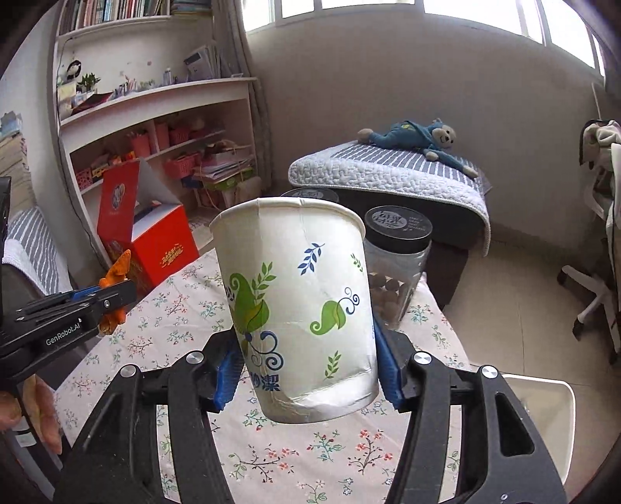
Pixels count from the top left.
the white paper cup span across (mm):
55
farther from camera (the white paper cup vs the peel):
peel
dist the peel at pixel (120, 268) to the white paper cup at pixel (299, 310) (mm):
167
